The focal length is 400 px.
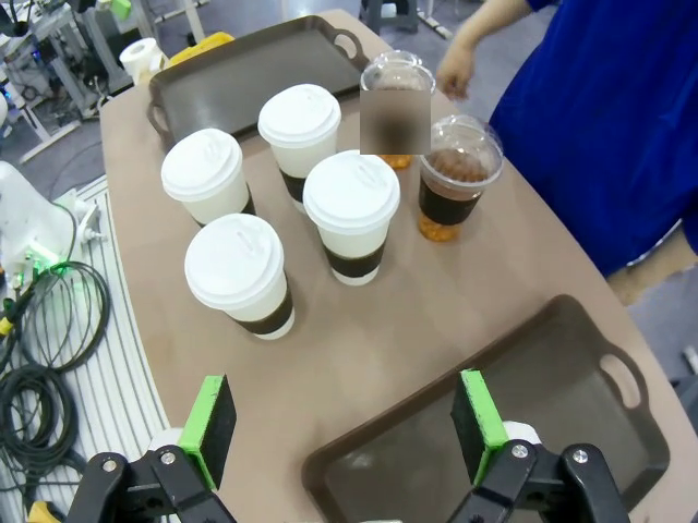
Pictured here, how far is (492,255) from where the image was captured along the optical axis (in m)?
0.50

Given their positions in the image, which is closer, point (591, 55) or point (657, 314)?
point (591, 55)

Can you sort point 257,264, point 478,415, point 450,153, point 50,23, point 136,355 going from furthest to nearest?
point 50,23 → point 136,355 → point 450,153 → point 257,264 → point 478,415

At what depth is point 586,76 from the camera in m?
0.41

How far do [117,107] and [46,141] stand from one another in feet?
6.01

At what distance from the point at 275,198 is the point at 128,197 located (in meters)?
0.26

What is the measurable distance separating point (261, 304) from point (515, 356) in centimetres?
30.2

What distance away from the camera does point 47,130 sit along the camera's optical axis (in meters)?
1.86

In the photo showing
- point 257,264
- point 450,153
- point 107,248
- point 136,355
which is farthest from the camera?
point 107,248

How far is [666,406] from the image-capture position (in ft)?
1.30

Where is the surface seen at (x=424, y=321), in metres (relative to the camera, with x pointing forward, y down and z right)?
(0.466, 0.059, 0.089)

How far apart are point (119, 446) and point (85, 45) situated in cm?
232.5

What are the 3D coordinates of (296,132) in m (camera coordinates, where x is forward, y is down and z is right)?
(0.383, -0.143, -0.055)

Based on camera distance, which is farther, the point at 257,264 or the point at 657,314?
the point at 657,314

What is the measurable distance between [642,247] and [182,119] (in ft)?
2.62

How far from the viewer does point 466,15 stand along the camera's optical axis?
227.0 centimetres

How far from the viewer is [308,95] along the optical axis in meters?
0.41

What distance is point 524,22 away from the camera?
88.48 inches

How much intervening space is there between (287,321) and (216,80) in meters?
0.52

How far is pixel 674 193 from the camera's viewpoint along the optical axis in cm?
38.0

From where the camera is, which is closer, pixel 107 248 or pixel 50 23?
pixel 107 248

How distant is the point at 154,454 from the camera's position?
0.09 m

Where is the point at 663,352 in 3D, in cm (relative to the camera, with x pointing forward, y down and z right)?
(134.3, 35.7, 139.8)
